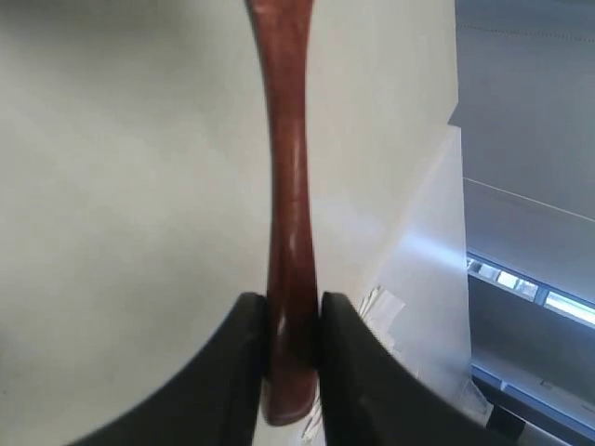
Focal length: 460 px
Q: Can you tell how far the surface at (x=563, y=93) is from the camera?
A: The surface at (x=563, y=93) appears at a camera distance of 97.1 cm.
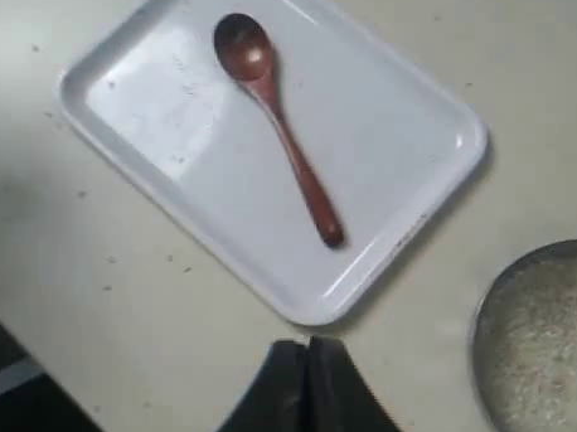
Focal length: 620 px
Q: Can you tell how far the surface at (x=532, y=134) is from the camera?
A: The surface at (x=532, y=134) appears at a camera distance of 43.0 cm.
